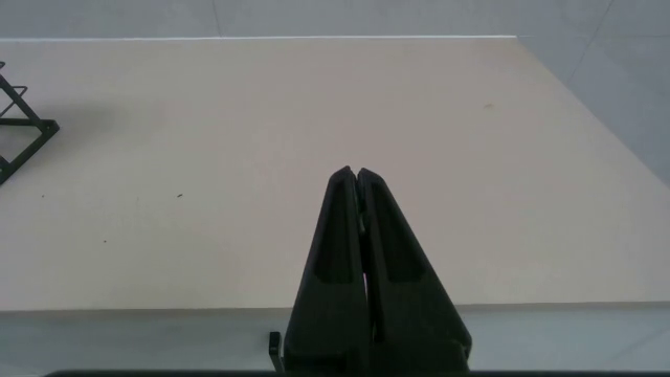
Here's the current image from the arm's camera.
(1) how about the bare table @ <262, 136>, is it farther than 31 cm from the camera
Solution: yes
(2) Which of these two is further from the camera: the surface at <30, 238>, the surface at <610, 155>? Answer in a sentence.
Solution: Of the surface at <30, 238> and the surface at <610, 155>, the more distant from the viewpoint is the surface at <610, 155>.
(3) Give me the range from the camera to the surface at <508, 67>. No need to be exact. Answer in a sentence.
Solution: The surface at <508, 67> appears at a camera distance of 58 cm.
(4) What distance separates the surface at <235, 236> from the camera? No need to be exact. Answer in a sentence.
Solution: Judging by eye, the surface at <235, 236> is 34 cm from the camera.
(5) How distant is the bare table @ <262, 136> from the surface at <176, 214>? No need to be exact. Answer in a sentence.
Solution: Between the surface at <176, 214> and the bare table @ <262, 136>, the distance is 15 cm.
